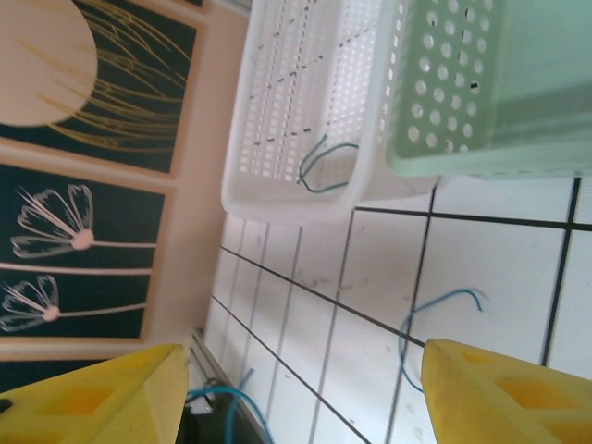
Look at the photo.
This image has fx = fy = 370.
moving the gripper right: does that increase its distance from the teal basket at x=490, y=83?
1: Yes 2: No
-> 2
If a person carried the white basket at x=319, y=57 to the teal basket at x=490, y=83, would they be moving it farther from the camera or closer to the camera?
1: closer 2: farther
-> 1
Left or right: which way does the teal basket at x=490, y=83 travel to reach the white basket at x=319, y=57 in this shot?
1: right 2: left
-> 2
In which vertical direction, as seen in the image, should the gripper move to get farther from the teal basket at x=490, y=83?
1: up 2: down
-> 2
